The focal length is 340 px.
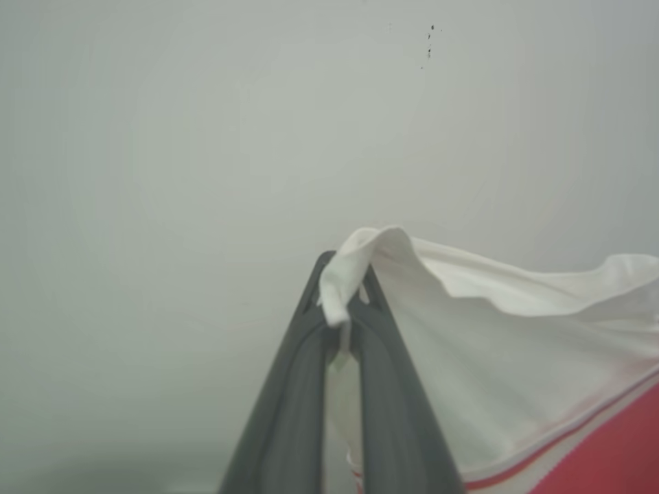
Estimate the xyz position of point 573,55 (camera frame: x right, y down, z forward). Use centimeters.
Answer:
(34.7, -27.4, 43.4)

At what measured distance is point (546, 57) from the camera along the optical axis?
43.6cm

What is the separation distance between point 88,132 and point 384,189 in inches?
15.37

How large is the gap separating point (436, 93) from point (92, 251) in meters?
0.516

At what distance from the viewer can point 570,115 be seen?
0.454 metres

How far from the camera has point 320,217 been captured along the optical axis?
1.578ft

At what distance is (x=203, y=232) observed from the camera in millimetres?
478

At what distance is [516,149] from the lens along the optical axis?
468 millimetres

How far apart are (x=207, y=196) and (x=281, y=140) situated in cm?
12.5

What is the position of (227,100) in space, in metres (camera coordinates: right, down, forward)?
(-0.131, -0.189, 0.437)

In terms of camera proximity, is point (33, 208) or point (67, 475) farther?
point (33, 208)

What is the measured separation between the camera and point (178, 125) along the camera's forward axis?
17.40 inches

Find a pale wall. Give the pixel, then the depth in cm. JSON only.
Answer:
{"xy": [125, 136], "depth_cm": 44.1}

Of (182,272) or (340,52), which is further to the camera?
(182,272)

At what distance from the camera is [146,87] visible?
0.429 metres

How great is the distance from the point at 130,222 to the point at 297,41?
325 millimetres

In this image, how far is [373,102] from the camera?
1.460ft
